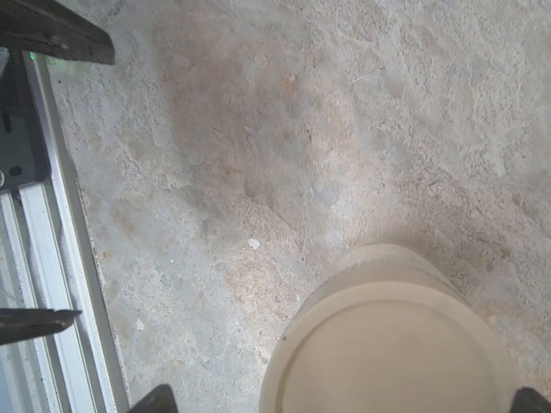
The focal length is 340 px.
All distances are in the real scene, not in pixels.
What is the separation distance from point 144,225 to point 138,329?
76mm

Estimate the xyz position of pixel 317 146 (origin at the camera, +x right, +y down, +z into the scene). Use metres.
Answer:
(0.032, -0.040, 0.247)

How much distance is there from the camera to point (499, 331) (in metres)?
0.209

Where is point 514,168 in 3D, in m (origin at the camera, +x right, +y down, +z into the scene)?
(0.164, -0.024, 0.205)

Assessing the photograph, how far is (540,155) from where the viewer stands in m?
0.200

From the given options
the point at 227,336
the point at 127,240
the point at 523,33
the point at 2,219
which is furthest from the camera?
the point at 2,219

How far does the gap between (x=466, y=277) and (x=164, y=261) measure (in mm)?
226

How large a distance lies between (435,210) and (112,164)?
24.8cm

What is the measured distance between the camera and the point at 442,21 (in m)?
0.219

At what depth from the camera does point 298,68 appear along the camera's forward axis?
0.821 ft

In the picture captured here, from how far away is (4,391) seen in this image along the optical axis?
1.070ft

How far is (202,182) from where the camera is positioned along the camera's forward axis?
27.4 cm

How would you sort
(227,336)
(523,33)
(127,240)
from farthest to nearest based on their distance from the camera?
1. (127,240)
2. (227,336)
3. (523,33)

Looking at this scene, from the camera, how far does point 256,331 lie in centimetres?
26.3

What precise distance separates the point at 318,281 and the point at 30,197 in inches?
9.43

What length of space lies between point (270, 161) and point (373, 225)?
0.088 metres

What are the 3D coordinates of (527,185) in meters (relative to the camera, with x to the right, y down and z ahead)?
(0.172, -0.013, 0.203)

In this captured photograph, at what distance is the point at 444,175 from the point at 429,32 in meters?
0.094

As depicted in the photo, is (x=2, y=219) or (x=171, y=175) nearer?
(x=171, y=175)

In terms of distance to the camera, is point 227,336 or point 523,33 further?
point 227,336

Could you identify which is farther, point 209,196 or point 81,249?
point 81,249

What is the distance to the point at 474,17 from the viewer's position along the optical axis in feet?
0.695

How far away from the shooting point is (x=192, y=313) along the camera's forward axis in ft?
0.912
